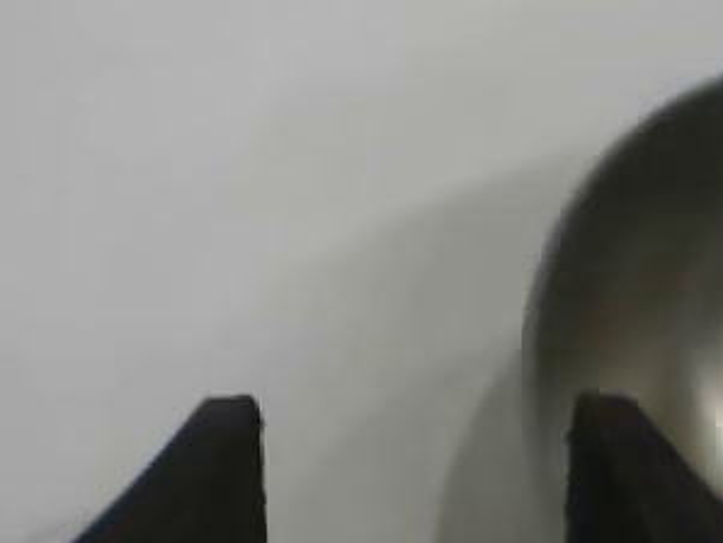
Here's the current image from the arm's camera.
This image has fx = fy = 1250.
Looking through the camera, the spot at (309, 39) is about 41.5 cm away.
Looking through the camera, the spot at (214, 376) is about 33.3 cm away.
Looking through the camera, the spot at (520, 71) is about 40.6 cm away.
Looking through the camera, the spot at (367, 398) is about 32.8 cm away.
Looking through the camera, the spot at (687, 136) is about 28.3 cm away.
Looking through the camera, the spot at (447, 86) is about 40.1 cm away.
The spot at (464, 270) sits 35.4 cm from the camera.
